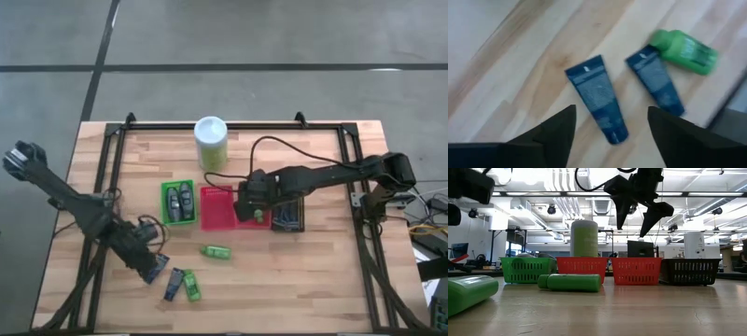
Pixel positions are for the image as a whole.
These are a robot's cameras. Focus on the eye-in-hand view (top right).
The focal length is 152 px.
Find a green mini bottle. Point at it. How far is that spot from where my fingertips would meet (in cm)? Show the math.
Where the fingertips would meet: pixel (612, 111), depth: about 11.0 cm
Green mini bottle: pixel (686, 45), depth: about 18.3 cm
Ahead = object depth - fingertip depth = 18.3 - 11.0 = 7.3 cm
Right of the fingertips: about 9.7 cm
Down from the fingertips: about -6.8 cm
Straight-line distance = sqrt(ahead^2 + right^2 + down^2) = sqrt(7.3^2 + 9.7^2 + (-6.8)^2) = 13.9 cm
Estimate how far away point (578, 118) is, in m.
0.186
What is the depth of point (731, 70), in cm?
25.5
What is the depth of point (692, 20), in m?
0.210
